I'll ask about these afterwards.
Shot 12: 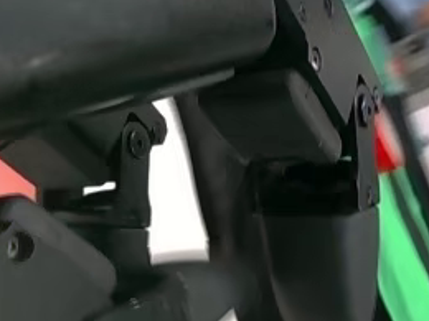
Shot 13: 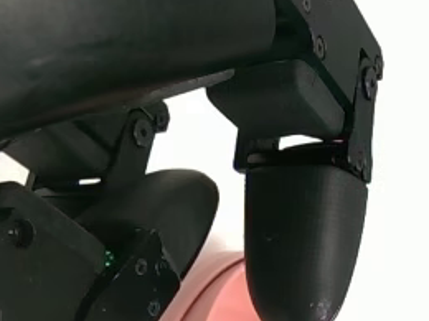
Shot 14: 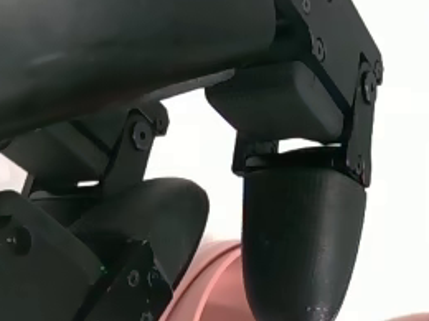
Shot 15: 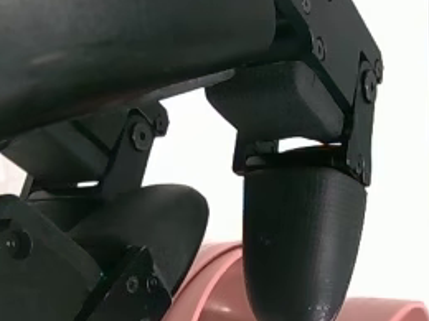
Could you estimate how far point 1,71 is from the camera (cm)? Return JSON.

{"answer_cm": 6.4}

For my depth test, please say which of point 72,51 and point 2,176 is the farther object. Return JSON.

{"answer": "point 2,176"}

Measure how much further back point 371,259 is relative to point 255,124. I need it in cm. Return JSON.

{"answer_cm": 34.6}

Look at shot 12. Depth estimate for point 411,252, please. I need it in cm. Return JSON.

{"answer_cm": 94.4}

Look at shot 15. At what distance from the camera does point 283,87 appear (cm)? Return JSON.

{"answer_cm": 11.9}

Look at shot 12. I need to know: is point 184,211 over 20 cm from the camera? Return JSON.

{"answer": true}

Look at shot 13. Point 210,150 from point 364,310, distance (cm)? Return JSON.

{"answer_cm": 21.5}

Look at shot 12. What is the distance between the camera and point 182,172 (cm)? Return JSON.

{"answer_cm": 62.4}

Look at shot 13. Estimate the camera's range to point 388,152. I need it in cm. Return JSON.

{"answer_cm": 48.4}

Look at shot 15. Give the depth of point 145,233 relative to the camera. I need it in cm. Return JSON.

{"answer_cm": 12.1}

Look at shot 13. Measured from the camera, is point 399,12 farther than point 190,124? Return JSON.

{"answer": true}

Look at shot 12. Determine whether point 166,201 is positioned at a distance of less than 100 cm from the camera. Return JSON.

{"answer": true}

